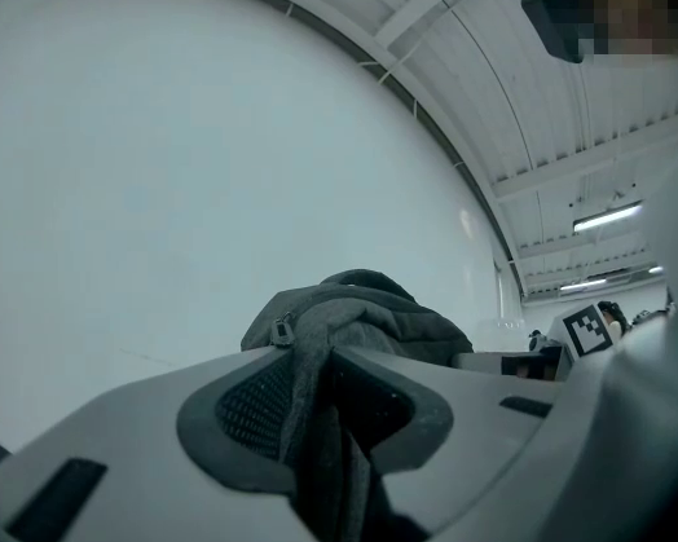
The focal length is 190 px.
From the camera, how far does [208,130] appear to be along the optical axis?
1.038ft

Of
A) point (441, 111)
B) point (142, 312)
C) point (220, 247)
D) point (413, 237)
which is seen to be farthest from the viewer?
point (441, 111)

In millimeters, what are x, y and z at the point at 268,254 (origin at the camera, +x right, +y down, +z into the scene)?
(-146, -34, 387)

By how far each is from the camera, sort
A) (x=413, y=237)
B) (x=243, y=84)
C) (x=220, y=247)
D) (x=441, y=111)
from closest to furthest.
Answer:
(x=220, y=247) < (x=243, y=84) < (x=413, y=237) < (x=441, y=111)

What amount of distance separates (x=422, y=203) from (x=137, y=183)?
3.512 ft

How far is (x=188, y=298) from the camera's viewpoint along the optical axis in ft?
0.913

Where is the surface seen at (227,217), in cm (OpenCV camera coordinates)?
(-22.0, -10.3, 33.7)

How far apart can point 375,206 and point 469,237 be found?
1183 mm

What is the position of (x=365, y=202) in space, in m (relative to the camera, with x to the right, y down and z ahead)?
(0.091, -0.225, 0.622)

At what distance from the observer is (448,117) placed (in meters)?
1.192

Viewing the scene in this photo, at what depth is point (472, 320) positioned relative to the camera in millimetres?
1191

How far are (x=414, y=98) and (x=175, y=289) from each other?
1758mm

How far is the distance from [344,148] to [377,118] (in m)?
0.448

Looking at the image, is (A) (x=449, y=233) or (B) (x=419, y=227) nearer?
(B) (x=419, y=227)

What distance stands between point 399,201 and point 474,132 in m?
1.494

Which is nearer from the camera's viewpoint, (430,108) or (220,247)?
(220,247)

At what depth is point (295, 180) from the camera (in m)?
0.455

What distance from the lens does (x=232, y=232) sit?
1.122 feet

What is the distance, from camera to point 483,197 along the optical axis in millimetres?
1992

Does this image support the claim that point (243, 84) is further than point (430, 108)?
No

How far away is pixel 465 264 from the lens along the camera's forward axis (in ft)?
4.020

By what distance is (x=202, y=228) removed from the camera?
0.305m

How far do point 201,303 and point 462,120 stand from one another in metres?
2.128
